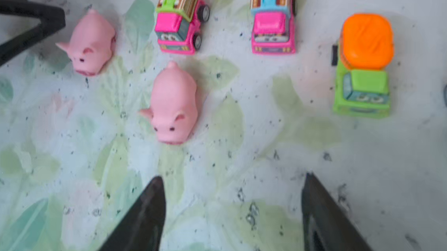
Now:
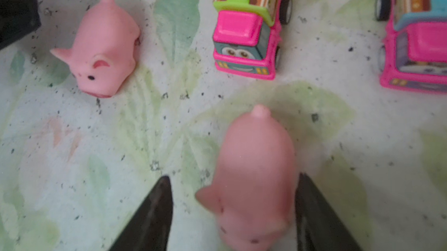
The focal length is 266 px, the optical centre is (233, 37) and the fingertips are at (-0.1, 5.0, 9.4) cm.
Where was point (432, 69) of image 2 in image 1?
[267, 38]
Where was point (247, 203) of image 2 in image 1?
[165, 108]
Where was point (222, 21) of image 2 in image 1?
[159, 19]
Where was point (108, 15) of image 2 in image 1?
[93, 21]
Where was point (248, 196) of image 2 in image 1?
[165, 105]
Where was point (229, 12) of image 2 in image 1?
[162, 14]
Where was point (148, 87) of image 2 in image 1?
[120, 68]
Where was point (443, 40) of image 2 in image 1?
[266, 21]
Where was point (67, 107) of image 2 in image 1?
[65, 85]
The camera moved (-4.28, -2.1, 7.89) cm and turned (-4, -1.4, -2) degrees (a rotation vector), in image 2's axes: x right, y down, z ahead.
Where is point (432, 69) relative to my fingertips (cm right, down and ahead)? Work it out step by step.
Same point in image 1: (267, 38)
Lens distortion: small
Corrected for the turn = (267, 38) rotated by (4, 1.4, 2) degrees = (274, 21)
Disparity in x = 274 − 432 = -158 px
Pixels from centre = 274 − 233 = 41 px
Depth = (focal length × move right − pixels from centre × move ahead) / disparity = (266 × (-4.28) − 41 × 7.89) / (-158) = (-1138.48 − 323.49) / (-158) = -1461.97 / (-158) = 9.3 cm
Right of the camera = (x − centre x) × depth / focal length = (432 − 233) × 9.3 / 266 = 7.0 cm
Down from the camera = (y − centre y) × depth / focal length = (69 − 37) × 9.3 / 266 = 1.1 cm
Offset = (right, down, depth) − fingertips = (7.0, 1.1, 9.3) − (-0.1, 5.0, 9.4) = (7.1, -3.9, -0.1) cm
Would the fingertips close on that exact spot? no
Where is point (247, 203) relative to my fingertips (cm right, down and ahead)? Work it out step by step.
Same point in image 1: (165, 108)
Lens distortion: small
Corrected for the turn = (165, 108) rotated by (4, 1.4, 2) degrees = (171, 86)
Disparity in y = 86 − 203 = -117 px
Pixels from centre = 86 − 37 = 49 px
Depth = (focal length × move down − pixels from centre × move ahead) / disparity = (266 × (-2.1) − 49 × 7.89) / (-117) = (-558.6 − 386.61) / (-117) = -945.21 / (-117) = 8.1 cm
Right of the camera ≈ 0.4 cm
Down from the camera ≈ 4.7 cm
Offset = (right, down, depth) − fingertips = (0.4, 4.7, 8.1) − (-0.1, 5.0, 9.4) = (0.5, -0.3, -1.3) cm
Would the fingertips close on that exact spot? yes
